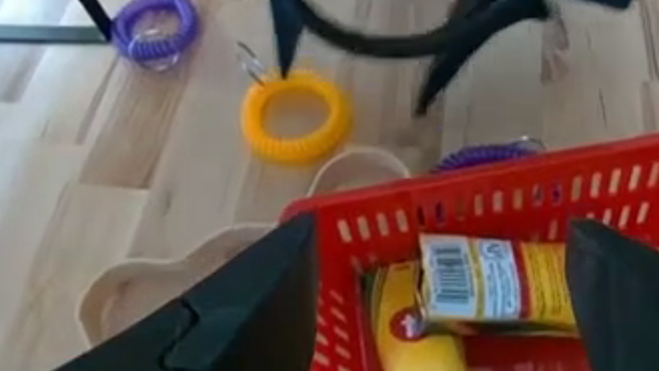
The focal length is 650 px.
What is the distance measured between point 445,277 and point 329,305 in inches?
1.82

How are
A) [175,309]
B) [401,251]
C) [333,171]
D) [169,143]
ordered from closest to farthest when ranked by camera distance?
[175,309] < [401,251] < [333,171] < [169,143]

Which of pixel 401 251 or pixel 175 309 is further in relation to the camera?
pixel 401 251

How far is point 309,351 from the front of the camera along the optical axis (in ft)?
0.32

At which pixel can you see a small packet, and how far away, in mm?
(489, 277), 216 mm

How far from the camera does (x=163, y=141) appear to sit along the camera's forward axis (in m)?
0.32

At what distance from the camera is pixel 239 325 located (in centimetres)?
7.1

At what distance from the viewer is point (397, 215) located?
23.0 cm

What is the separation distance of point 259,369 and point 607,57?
272mm

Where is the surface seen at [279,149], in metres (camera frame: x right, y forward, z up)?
(-0.022, 0.298, 0.017)

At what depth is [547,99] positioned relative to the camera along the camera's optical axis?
290 mm

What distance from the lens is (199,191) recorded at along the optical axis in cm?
30.3

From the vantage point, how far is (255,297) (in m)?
0.08

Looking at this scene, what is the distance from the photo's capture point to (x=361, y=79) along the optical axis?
1.034 feet

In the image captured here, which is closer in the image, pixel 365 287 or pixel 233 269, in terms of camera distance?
pixel 233 269

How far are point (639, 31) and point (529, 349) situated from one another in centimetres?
16.5

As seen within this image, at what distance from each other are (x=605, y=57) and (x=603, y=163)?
102 millimetres

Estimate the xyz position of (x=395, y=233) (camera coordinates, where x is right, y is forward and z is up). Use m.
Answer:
(0.024, 0.236, -0.017)
